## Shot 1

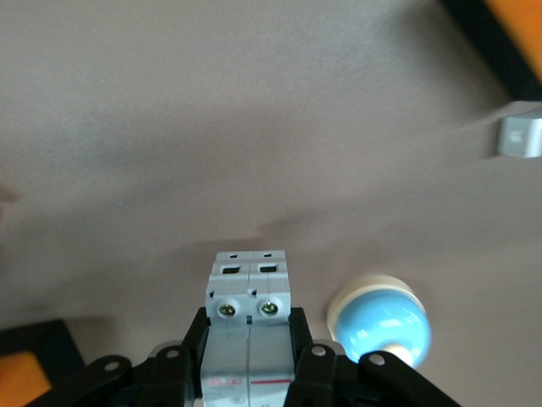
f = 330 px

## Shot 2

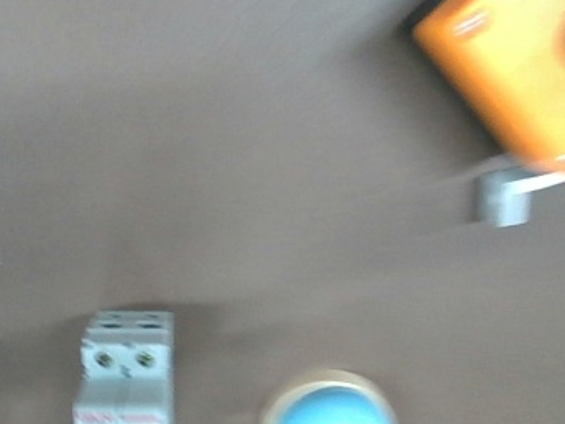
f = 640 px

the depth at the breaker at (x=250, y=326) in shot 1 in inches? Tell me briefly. Close to 5.5in.
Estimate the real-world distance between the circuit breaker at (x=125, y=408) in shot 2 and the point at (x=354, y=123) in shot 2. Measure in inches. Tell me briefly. Estimated: 6.1in.
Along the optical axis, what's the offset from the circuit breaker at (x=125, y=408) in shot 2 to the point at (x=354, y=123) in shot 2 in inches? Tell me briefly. It's 1.7in deeper.
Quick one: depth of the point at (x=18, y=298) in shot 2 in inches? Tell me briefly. Somewhere near 11.3in.
